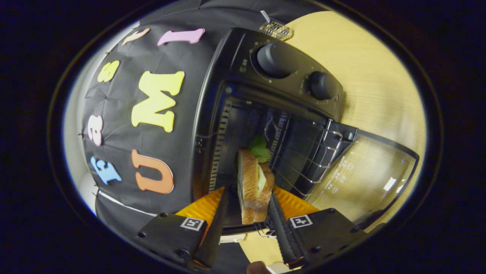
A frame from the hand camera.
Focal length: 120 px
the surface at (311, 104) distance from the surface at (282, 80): 43 mm.
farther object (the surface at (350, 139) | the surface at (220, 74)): The surface at (350, 139).
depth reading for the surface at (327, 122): 135 mm.
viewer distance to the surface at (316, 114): 119 mm.
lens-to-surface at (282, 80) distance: 88 mm.
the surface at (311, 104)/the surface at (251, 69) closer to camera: The surface at (251, 69).
